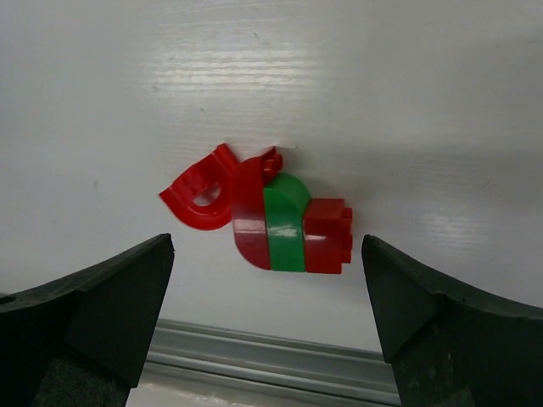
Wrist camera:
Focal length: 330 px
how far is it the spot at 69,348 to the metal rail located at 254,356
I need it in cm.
around 19.8cm
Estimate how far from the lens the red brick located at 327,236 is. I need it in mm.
around 166mm
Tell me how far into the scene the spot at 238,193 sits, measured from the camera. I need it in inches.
around 6.8in
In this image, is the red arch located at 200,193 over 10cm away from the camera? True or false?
true
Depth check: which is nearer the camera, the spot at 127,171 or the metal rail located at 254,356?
the spot at 127,171
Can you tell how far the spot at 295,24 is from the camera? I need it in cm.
around 16.6cm
